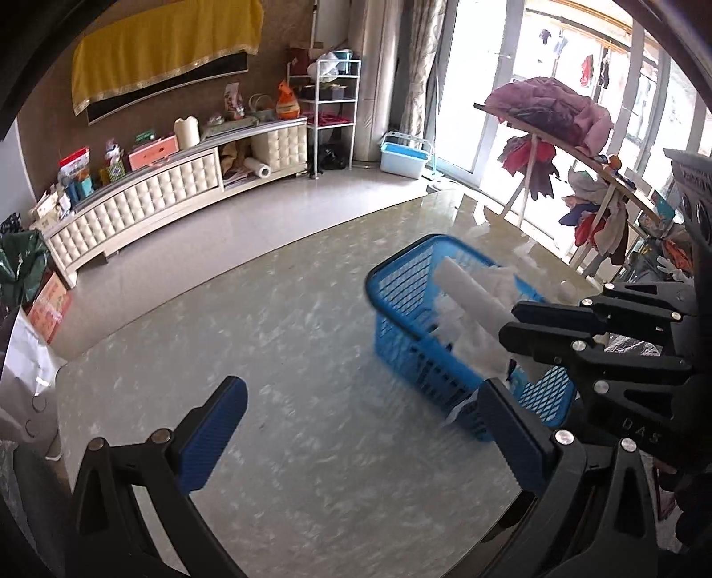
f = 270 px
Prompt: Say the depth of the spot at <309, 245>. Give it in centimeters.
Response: 53.8

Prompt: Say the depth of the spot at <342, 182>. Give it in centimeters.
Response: 168.5

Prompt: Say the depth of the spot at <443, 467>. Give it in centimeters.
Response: 28.0

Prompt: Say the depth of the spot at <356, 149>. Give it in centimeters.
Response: 180.8

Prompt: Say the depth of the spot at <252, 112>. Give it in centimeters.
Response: 125.3

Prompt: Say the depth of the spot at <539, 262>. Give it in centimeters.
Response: 58.2

